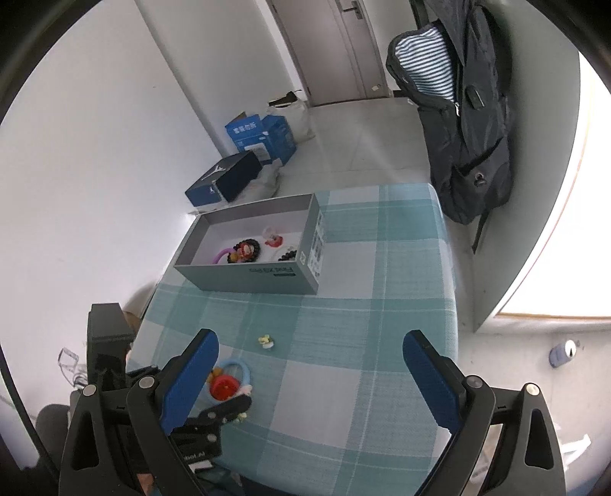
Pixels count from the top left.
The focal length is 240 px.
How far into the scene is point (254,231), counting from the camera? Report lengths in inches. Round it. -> The camera is 13 in from point (254,231).
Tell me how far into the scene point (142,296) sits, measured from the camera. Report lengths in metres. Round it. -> About 0.90 m from the camera.
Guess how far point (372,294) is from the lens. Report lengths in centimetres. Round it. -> About 24 cm from the camera.
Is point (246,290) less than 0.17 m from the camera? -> no
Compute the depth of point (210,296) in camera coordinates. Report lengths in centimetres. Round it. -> That's 31 cm.
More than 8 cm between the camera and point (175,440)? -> yes
